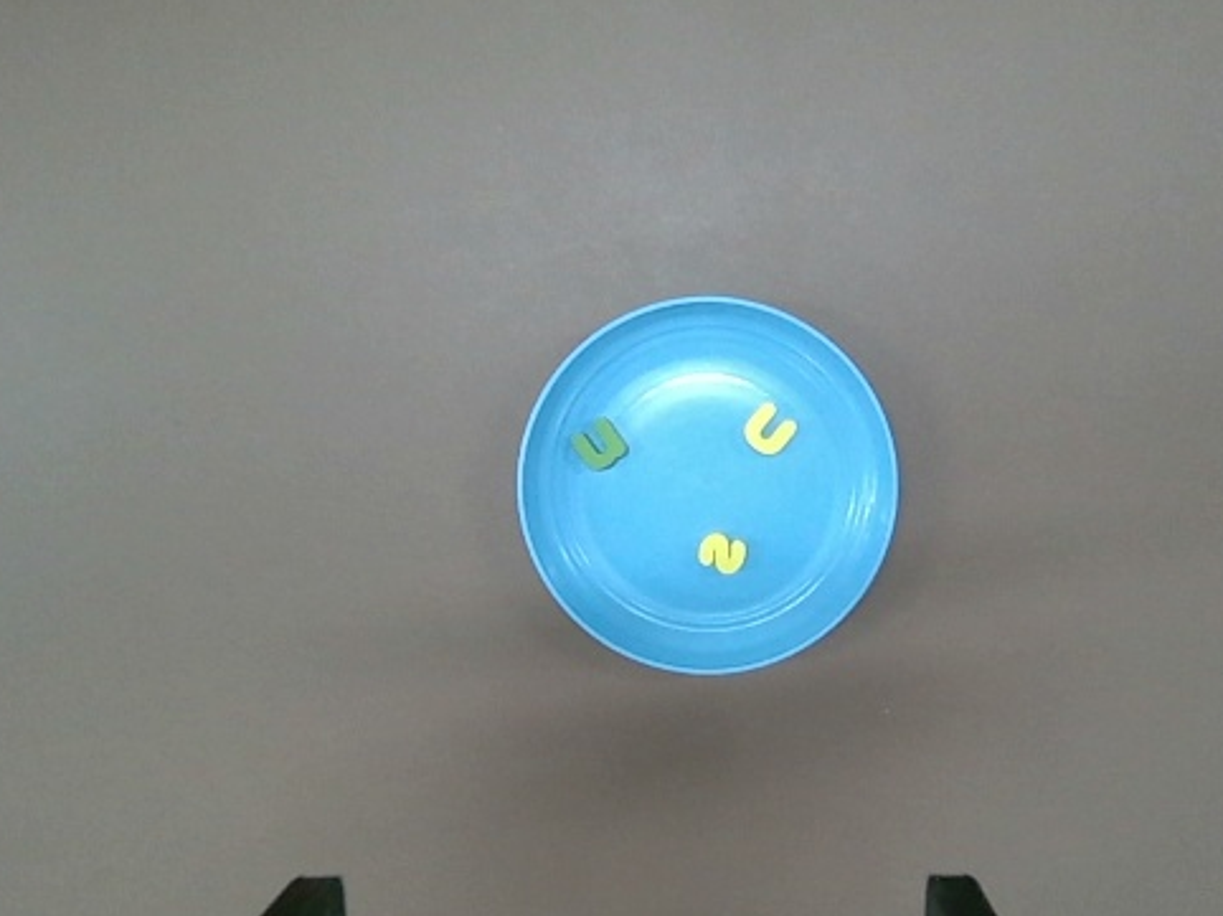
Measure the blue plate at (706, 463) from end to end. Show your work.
Physical span ≈ 19.6 cm
Opposite edges: (518, 485), (896, 485)
Span in pixels = 896 − 518 = 378 px
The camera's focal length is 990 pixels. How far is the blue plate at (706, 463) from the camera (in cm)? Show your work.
Distance = focal length × physical span / span in pixels = 990 × 19.6 / 378 = 51.3 cm
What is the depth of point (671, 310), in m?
0.498
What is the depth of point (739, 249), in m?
0.516
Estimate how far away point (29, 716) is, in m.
0.555
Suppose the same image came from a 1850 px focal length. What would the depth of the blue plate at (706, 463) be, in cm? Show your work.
Distance = focal length × physical span / span in pixels = 1850 × 19.6 / 378 = 95.9 cm
